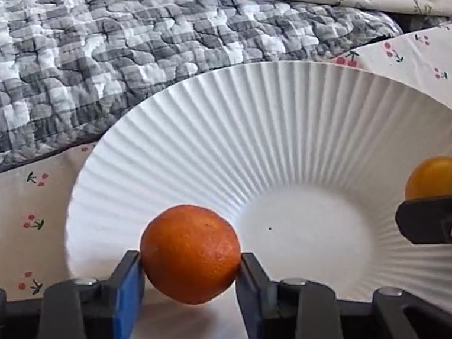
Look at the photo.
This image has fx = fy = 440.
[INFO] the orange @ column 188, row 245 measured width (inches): 1.2
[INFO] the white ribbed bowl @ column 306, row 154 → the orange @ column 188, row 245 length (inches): 5.0
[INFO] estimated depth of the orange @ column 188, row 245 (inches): 5.4
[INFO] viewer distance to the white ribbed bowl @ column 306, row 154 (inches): 9.4
